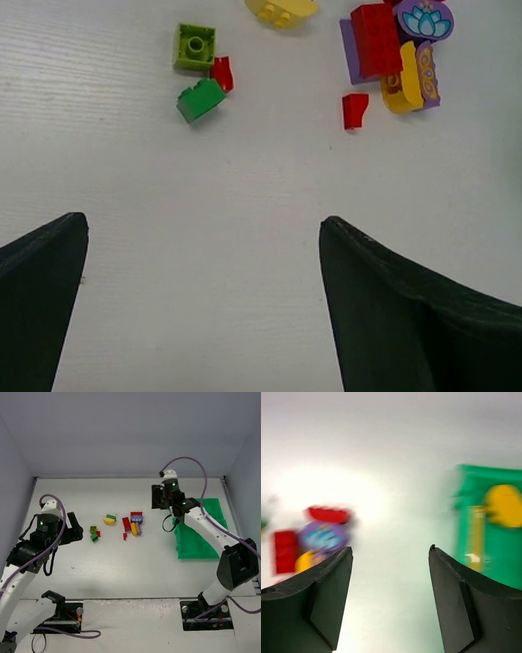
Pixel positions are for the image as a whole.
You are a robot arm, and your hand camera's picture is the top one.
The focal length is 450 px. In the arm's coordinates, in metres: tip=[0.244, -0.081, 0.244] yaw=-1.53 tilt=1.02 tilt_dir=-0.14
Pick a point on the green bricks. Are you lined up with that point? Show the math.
Green bricks: at (197, 62)
Spot straight below the gripper: (131, 223)
Offset right in the image ≈ 0.047 m
Offset up in the image ≈ 0.130 m
Image right, in the arm's axes = (cos(yaw), sin(yaw)) = (cos(-1.53), sin(-1.53)) = (0.041, -0.999)
Image up, in the arm's axes = (-sin(yaw), cos(yaw)) = (0.999, 0.041)
Move = offset right * image right + offset up * image up = 0.047 * (0.041, -0.999) + 0.130 * (0.999, 0.041) = (0.132, -0.042) m
Target = tip + move = (0.244, -0.081) + (0.132, -0.042) = (0.376, -0.123) m
Distance to move = sqrt(0.132^2 + (-0.042)^2) = 0.139 m
Lined up (within 0.02 m)? 0.139 >= 0.02, so no
